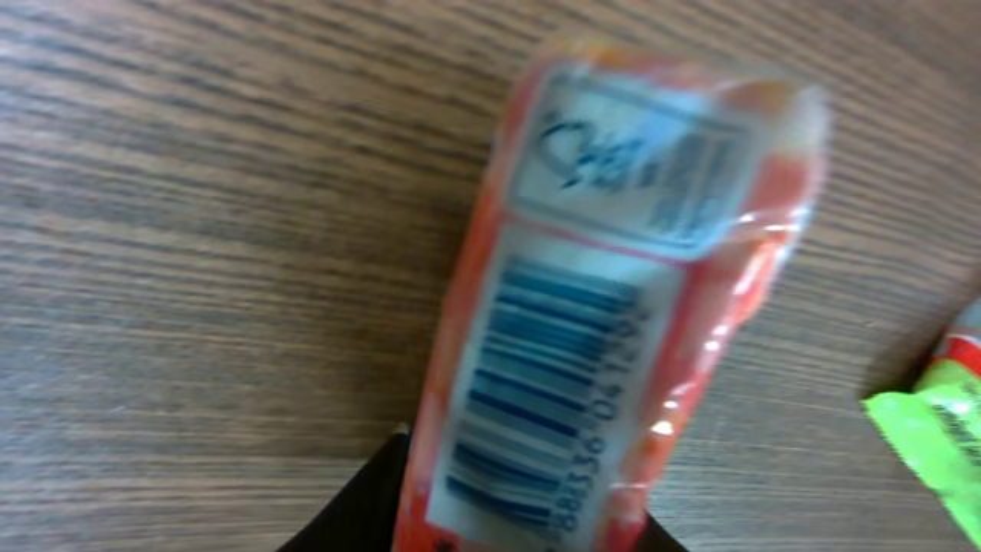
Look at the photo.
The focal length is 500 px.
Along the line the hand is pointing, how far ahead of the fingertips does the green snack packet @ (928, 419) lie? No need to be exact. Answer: 4 centimetres
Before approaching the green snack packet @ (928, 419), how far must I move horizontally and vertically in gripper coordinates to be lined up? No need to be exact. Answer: right 13 centimetres, then down 3 centimetres
